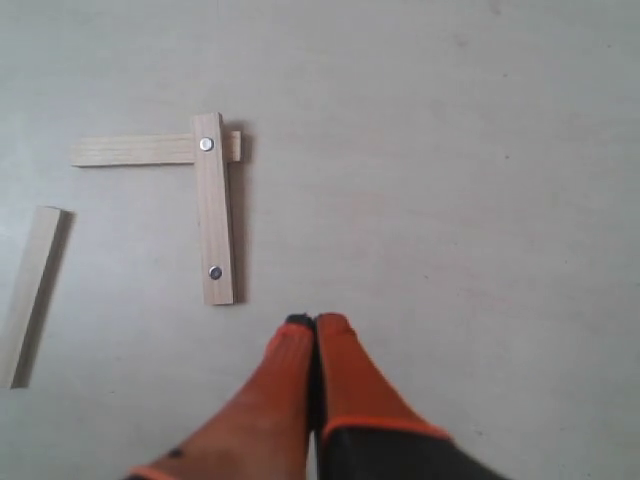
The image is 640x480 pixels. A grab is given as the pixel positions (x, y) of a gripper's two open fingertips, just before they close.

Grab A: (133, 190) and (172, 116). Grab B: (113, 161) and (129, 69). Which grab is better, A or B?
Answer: A

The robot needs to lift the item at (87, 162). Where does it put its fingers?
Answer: [[162, 122], [164, 180]]

